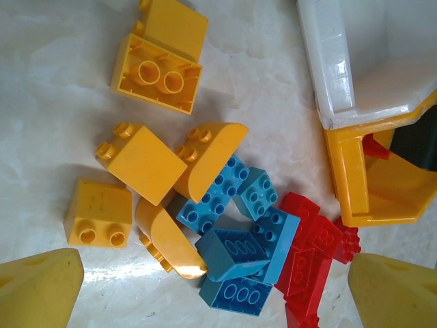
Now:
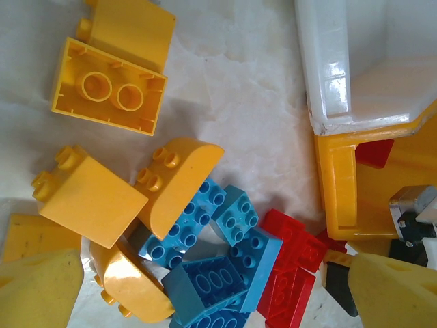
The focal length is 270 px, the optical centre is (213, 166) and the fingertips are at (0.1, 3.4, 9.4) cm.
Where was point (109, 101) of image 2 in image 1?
[156, 87]
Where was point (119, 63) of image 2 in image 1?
[166, 54]
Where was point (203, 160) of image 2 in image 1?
[231, 137]
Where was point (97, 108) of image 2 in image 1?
[148, 90]
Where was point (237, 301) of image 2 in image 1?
[260, 272]
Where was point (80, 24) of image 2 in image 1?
[136, 25]
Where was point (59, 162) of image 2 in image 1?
[118, 133]
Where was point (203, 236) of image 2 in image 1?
[229, 212]
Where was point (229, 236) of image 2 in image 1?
[252, 210]
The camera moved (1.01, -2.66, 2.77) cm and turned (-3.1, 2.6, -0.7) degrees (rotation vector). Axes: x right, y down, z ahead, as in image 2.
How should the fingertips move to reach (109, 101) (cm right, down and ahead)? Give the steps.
In image 1: (156, 87)
Lens distortion: small
Without the rotation = (156, 87) rotated by (3.1, -2.6, 0.7) degrees = (143, 69)
Parallax in x = 143 - 109 = 34 px
Pixels from centre = 143 - 213 = -70 px
Depth = (focal length × move right - pixels from centre × move ahead) / parallax = (270 × 1.01 - (-70) × 2.77) / 34 = (272.7 - (-193.9)) / 34 = 466.6 / 34 = 13.7 cm
Right of the camera = (x - centre x) × depth / focal length = (109 - 213) × 13.7 / 270 = -5.3 cm
Down from the camera = (y - centre y) × depth / focal length = (101 - 166) × 13.7 / 270 = -3.3 cm
From the fingertips = (right, down, depth) - fingertips = (-5.3, -3.3, 13.7) - (0.1, 3.4, 9.4) = (-5.4, -6.7, 4.3) cm
Between the fingers? no
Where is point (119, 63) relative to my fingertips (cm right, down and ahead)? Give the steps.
In image 1: (166, 54)
Lens distortion: small
Without the rotation = (166, 54) rotated by (3.1, -2.6, 0.7) degrees = (153, 35)
Parallax in x = 153 - 119 = 34 px
Pixels from centre = 153 - 213 = -60 px
Depth = (focal length × move right - pixels from centre × move ahead) / parallax = (270 × 1.01 - (-60) × 2.77) / 34 = (272.7 - (-166.2)) / 34 = 438.9 / 34 = 12.9 cm
Right of the camera = (x - centre x) × depth / focal length = (119 - 213) × 12.9 / 270 = -4.5 cm
Down from the camera = (y - centre y) × depth / focal length = (63 - 166) × 12.9 / 270 = -4.9 cm
From the fingertips = (right, down, depth) - fingertips = (-4.5, -4.9, 12.9) - (0.1, 3.4, 9.4) = (-4.6, -8.3, 3.5) cm
Between the fingers? no
